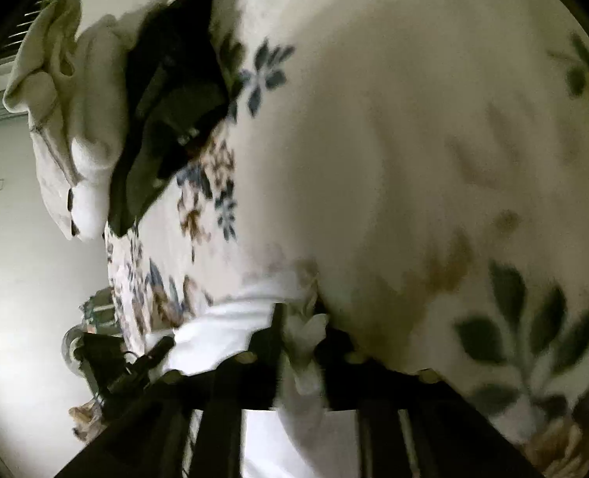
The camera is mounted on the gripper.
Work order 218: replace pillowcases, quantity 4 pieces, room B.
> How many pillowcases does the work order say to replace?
The work order says to replace 4 pillowcases.
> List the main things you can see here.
Patterned fabric, white cloth, light and black cloth, dark gripper
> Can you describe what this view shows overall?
A tilted close view shows a pale fabric surface printed with leaves and flowers. A dark gripper is at the bottom, over a bunched piece of white cloth. More cloth in light and black tones lies at the upper left, with a pale background beyond the edge.
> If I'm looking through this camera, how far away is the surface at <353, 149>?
10.9 centimetres
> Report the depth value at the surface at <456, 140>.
7.5 centimetres
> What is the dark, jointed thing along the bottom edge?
A robot gripper
